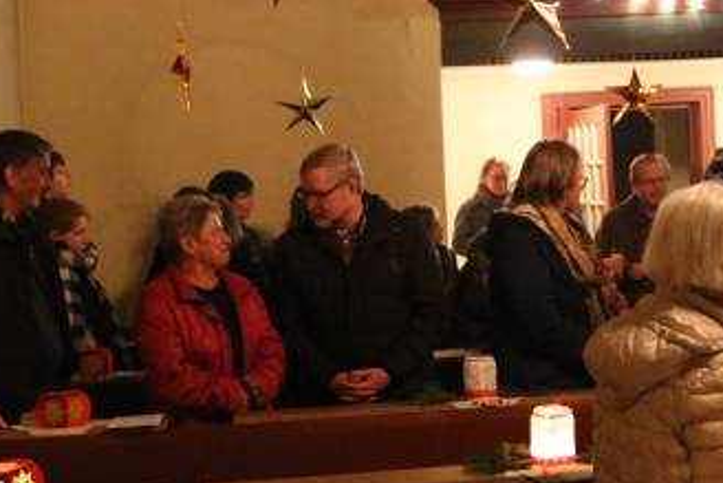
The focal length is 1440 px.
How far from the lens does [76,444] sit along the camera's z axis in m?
5.03

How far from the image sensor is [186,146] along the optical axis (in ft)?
33.2

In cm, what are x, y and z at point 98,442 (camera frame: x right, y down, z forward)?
(-92, 70, 506)

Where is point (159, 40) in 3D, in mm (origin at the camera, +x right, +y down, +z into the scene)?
(-1416, -1410, 10101)

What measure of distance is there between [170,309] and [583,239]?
161 centimetres

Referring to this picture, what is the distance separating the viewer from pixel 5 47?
30.9 feet

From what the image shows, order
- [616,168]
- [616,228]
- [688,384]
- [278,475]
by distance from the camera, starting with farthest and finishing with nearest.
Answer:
[616,168] > [616,228] > [278,475] > [688,384]

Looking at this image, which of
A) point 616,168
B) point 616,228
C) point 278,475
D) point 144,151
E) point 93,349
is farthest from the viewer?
point 616,168

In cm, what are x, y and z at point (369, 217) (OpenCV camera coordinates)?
(3, -10, 579)

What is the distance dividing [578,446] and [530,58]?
17.5ft

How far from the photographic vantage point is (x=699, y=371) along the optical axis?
3.02 metres

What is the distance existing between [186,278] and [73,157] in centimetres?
479

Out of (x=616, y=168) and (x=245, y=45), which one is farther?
(x=616, y=168)

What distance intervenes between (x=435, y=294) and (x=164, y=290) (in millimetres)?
1106

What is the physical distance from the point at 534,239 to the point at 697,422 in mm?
2439

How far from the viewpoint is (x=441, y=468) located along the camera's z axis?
464 centimetres

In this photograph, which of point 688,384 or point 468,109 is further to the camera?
point 468,109

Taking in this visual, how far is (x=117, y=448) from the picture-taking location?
5.08 m

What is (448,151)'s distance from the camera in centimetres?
1495

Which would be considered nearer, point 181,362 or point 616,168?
point 181,362

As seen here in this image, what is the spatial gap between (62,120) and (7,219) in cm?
476

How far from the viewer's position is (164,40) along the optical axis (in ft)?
33.1

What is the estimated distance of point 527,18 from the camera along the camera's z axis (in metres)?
9.33
